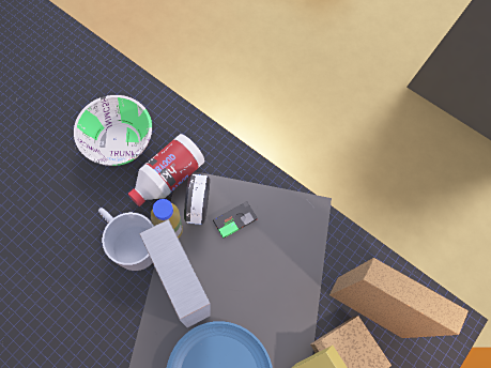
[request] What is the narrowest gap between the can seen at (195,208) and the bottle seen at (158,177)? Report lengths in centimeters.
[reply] 0.9
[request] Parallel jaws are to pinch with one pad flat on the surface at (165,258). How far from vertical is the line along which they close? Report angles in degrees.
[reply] 0
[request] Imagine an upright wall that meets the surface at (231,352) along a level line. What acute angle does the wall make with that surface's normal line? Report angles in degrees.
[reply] 0
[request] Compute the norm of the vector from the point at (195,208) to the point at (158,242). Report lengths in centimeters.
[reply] 16.3
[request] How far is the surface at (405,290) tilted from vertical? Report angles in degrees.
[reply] 90
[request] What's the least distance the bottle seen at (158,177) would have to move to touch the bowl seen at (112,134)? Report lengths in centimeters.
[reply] 1.9
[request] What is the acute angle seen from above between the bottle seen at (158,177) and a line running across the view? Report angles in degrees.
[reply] 46
